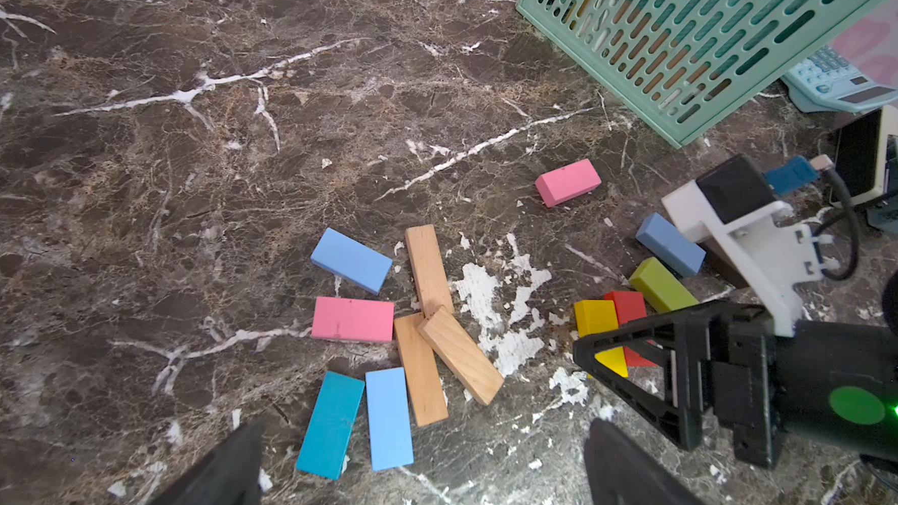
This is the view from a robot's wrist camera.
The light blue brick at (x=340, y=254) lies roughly twenty centimetres from the fingertips.
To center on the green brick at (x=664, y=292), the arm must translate right.
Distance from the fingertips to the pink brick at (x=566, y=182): thirty centimetres.
